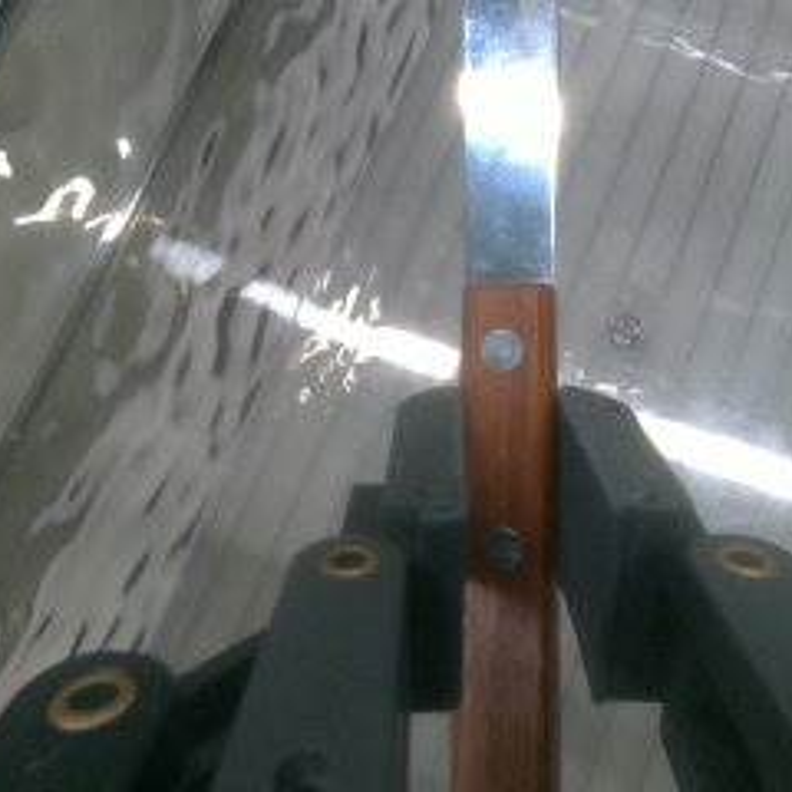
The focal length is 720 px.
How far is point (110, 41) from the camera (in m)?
0.128
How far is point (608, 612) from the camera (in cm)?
7.2
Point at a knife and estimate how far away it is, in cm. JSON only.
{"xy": [506, 717], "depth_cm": 8.5}
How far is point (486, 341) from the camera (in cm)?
8.8
